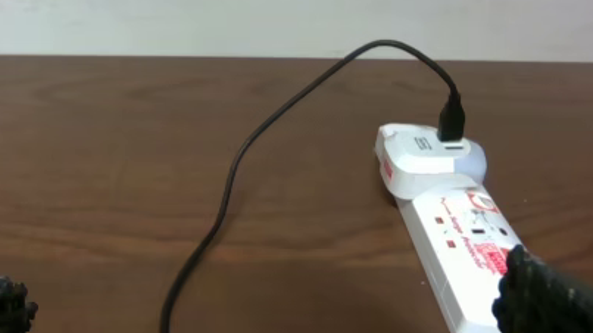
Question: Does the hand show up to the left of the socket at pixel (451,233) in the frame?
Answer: yes

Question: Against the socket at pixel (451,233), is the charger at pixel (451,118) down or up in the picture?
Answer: up

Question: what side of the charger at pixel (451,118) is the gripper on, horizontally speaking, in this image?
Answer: left

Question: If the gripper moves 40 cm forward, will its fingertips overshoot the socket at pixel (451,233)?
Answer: yes

